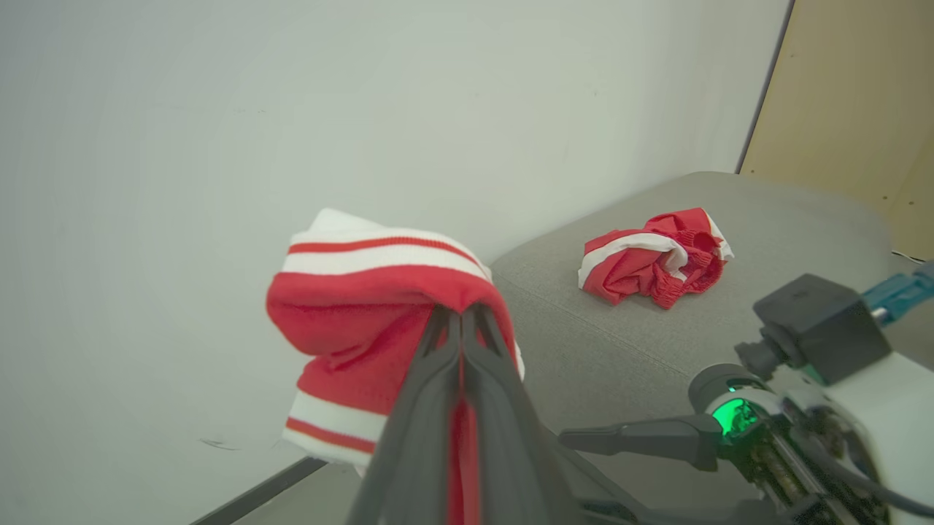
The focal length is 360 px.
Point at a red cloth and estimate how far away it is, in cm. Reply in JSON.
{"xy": [660, 261], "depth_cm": 47.3}
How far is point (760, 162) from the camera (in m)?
1.605
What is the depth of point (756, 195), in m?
0.942
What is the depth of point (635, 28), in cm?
73.5
